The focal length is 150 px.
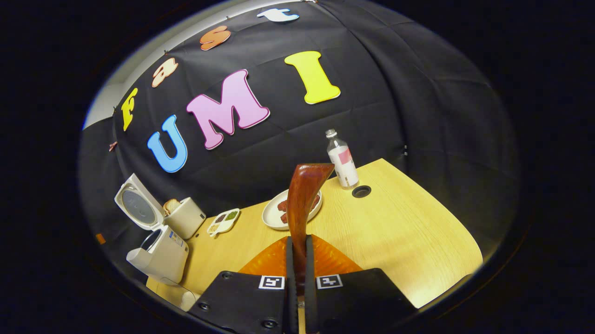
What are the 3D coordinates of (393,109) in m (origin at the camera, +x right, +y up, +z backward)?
(0.476, 0.347, -0.566)

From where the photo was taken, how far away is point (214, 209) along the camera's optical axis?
2.436 ft

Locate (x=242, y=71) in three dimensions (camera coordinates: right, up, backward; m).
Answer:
(-0.243, 0.501, -0.482)

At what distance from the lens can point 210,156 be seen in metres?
0.62

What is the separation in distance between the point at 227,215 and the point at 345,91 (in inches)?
31.56

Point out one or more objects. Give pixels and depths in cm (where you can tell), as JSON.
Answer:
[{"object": "cream box", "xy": [186, 215], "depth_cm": 53.5}, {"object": "cooker", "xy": [158, 248]}, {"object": "spoon handle", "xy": [304, 195], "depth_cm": 10.3}]

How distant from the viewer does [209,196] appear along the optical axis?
2.327ft

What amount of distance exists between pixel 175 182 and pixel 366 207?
37.43 inches

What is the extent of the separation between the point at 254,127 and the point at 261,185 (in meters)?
0.30

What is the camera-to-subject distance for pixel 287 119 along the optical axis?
0.58 meters

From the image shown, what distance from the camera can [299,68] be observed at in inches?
19.45

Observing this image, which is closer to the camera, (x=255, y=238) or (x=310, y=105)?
(x=255, y=238)

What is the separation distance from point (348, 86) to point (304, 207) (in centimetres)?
65.9

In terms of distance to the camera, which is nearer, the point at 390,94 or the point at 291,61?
the point at 291,61

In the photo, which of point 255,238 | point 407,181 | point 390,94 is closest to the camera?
point 407,181

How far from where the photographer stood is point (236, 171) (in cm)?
65.9

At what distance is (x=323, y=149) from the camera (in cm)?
63.2

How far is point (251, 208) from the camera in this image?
576 millimetres
